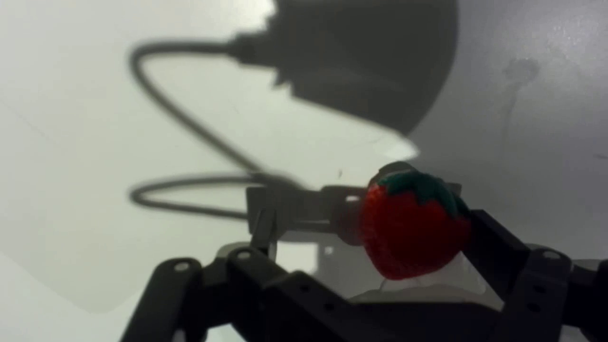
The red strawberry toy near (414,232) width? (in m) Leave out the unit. 0.046
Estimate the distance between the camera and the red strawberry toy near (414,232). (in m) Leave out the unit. 0.140
